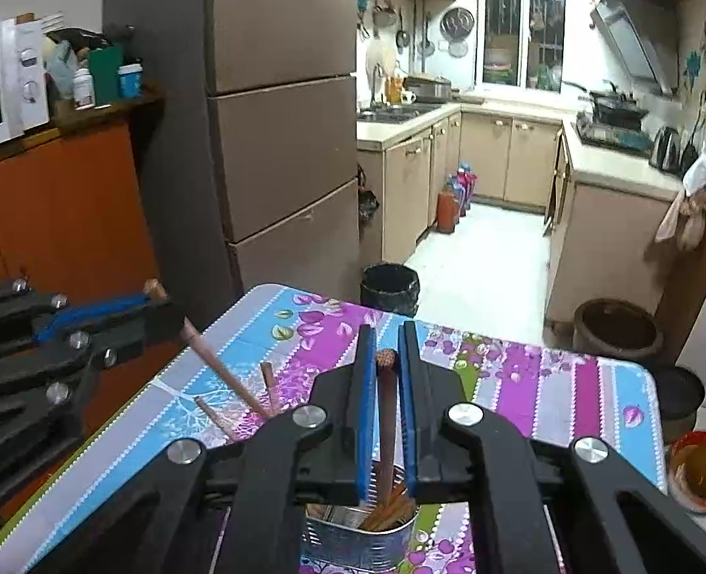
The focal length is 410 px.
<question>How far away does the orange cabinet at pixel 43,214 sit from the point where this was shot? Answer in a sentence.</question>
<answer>The depth is 0.68 meters.</answer>
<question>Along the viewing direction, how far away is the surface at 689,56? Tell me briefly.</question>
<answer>Close to 1.11 meters.</answer>
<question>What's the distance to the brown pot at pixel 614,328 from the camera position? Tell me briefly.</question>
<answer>Roughly 1.41 meters.</answer>
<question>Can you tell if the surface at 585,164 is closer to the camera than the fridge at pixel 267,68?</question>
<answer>no</answer>
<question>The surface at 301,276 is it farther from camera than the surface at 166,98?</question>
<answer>yes</answer>
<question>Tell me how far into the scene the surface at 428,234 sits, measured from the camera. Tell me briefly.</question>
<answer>2.66 meters or so.</answer>
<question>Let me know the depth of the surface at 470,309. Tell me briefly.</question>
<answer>Depth: 1.97 meters.</answer>
